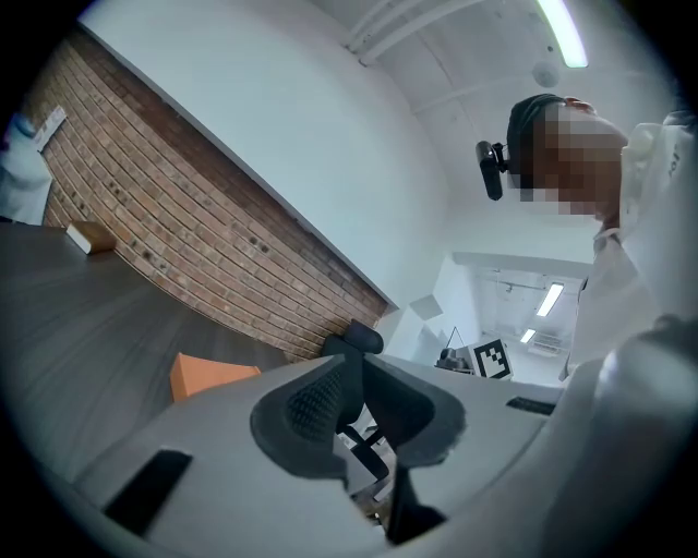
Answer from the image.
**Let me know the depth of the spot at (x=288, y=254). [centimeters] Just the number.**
84.6

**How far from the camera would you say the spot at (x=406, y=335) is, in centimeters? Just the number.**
132.8

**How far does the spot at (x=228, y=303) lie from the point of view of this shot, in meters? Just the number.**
0.688

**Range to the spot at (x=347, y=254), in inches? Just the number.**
36.3

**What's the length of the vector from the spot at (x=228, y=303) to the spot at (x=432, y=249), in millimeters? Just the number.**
1584

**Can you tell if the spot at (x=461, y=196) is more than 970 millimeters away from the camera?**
yes

